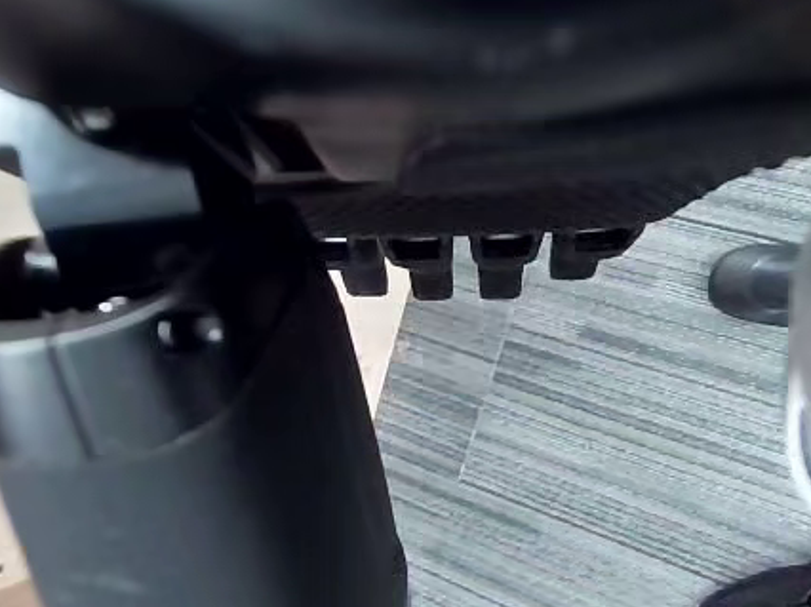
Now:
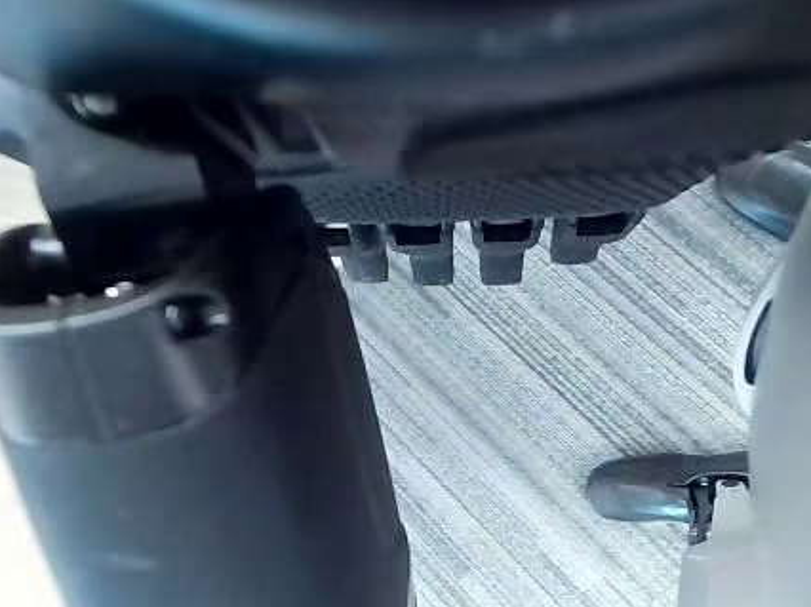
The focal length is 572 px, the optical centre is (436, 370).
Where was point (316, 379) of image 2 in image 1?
on the gripper
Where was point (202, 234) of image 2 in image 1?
on the gripper
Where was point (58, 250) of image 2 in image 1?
on the gripper
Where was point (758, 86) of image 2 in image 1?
on the gripper
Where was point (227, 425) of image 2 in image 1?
on the gripper
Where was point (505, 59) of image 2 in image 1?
on the gripper
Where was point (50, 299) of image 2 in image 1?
on the gripper
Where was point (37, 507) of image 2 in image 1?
on the gripper
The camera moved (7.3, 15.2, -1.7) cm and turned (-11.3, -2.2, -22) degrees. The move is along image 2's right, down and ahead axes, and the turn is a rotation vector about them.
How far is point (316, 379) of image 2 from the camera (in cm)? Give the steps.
In image 1: it moves with the camera, so can't triangulate
Depth ~ 6.1 cm
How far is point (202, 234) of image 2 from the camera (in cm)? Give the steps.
In image 1: it moves with the camera, so can't triangulate
Depth ~ 5.2 cm
